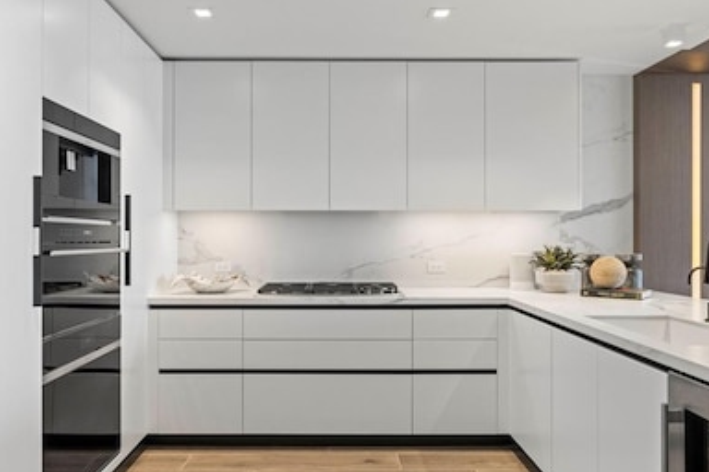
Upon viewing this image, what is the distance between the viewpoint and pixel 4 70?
202 cm

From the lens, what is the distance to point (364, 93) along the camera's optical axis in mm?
3987

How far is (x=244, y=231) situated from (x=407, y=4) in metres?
1.86

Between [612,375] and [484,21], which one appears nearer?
[612,375]

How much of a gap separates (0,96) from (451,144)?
264 cm

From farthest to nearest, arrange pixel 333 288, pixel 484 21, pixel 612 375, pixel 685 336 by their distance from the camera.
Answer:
1. pixel 333 288
2. pixel 484 21
3. pixel 685 336
4. pixel 612 375

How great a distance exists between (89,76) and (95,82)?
6cm

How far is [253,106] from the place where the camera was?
3954 millimetres

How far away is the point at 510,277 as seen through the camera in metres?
4.30

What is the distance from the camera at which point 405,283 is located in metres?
4.33

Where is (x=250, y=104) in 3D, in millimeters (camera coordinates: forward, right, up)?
(3953, -631, 797)

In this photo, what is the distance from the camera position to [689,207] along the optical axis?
4265mm

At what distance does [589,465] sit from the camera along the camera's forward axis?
8.09 feet

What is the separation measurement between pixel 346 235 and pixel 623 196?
1.84 metres

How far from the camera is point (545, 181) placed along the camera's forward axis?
4071 millimetres

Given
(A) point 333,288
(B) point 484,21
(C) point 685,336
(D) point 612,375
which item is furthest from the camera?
(A) point 333,288

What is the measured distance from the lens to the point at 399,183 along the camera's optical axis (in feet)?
13.1

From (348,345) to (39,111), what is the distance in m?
2.07

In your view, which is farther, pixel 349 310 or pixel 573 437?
pixel 349 310

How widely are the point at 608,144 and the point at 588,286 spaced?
113 cm

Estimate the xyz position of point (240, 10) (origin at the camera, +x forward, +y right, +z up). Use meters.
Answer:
(3.11, -0.54, 1.07)

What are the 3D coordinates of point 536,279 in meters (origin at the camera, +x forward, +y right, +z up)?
(4.11, 1.13, -0.27)

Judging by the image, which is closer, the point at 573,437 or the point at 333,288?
the point at 573,437
